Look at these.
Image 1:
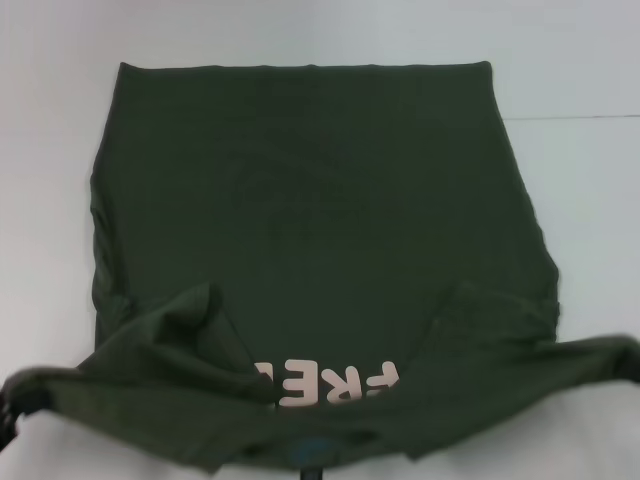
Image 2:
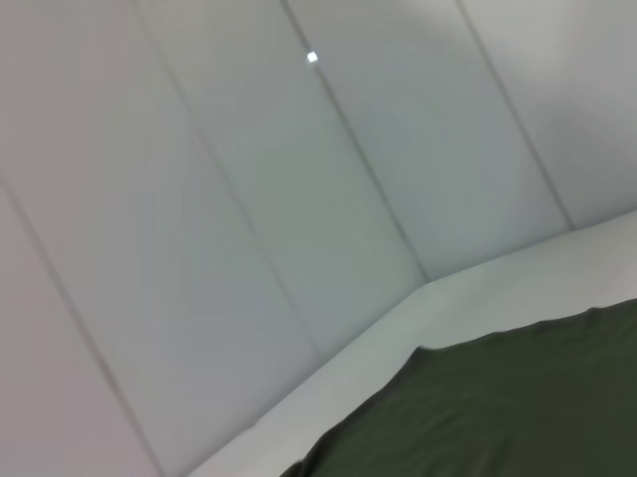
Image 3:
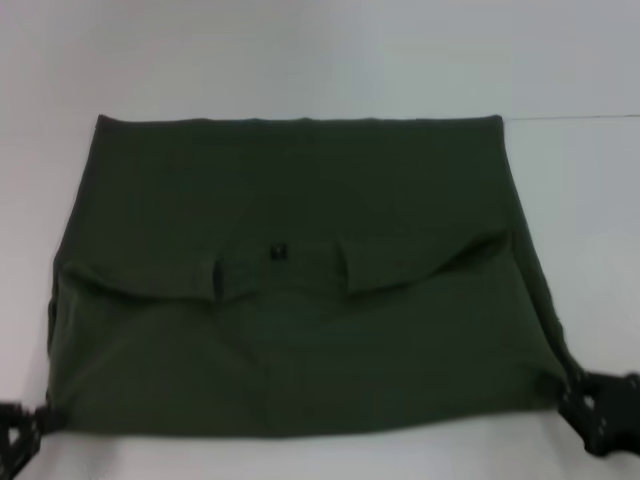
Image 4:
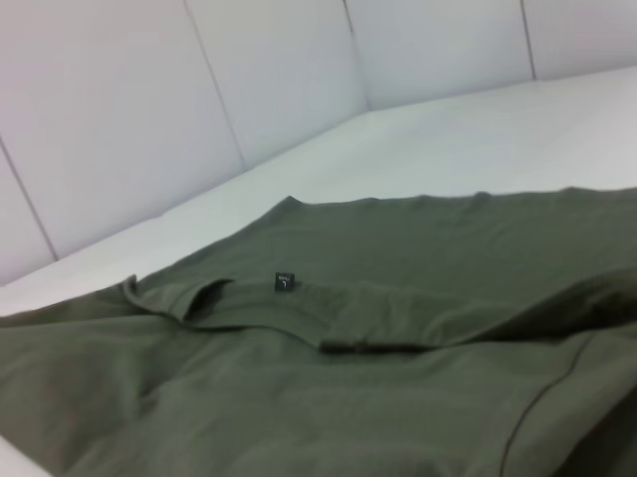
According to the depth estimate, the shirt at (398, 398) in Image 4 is 0.320 meters from the camera.
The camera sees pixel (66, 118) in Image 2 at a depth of 1.022 meters.
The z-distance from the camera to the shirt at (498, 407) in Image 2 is 0.599 meters.
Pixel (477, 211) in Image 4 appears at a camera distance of 0.562 meters.
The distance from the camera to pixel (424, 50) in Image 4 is 1.204 meters.
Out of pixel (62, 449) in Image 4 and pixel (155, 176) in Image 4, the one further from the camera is pixel (155, 176) in Image 4.
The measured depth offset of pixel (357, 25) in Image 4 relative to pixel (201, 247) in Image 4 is 0.555 meters.
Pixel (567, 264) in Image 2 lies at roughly 0.965 meters from the camera.
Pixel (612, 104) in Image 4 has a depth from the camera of 0.782 meters.
